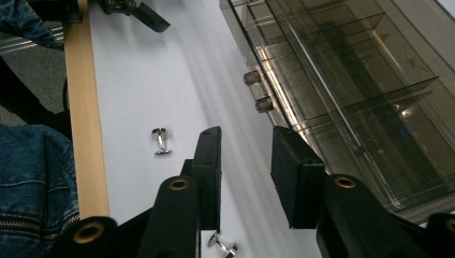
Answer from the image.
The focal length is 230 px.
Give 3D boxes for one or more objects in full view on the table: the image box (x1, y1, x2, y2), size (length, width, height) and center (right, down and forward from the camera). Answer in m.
1. silver metal cufflink: [152, 128, 172, 155], [0.024, 0.015, 0.017], [-0.072, 0.014, 0.250] m

